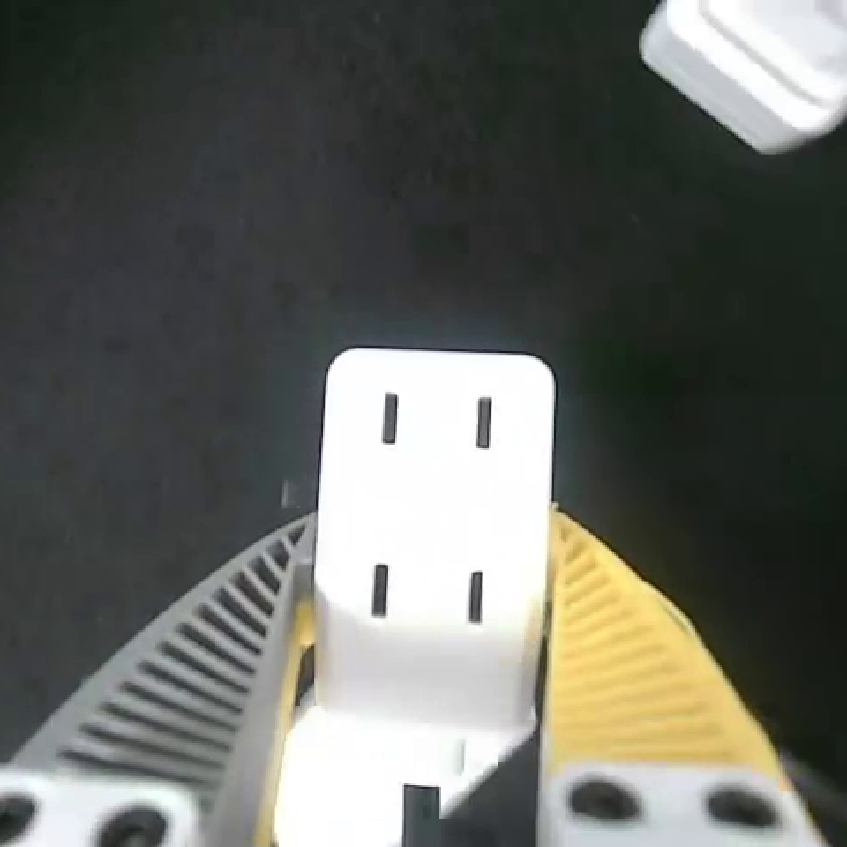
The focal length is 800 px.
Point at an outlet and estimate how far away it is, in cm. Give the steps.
Position in the image: (438, 440)
Opposite edges: (422, 724), (441, 354)
Size in pixels = √((441 − 422)² + (724 − 354)²) = 370 px
Actual size ≈ 5.0 cm
Depth = focal length × actual size / size in pixels = 800 × 5.0 / 370 = 10.8 cm
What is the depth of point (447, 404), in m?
0.107
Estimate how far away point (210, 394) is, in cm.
14.6
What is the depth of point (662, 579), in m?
0.148
